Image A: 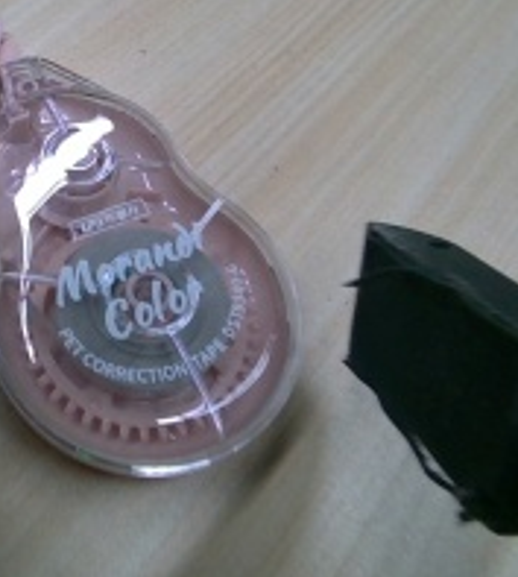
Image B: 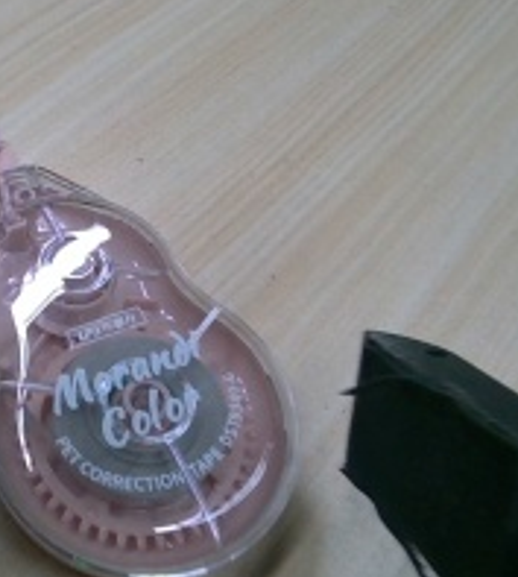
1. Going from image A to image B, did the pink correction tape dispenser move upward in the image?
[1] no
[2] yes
[1]
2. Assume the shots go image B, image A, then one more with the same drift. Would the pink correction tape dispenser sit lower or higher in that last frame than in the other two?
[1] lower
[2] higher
[2]
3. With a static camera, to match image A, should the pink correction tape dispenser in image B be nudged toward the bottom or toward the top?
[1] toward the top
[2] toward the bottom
[1]
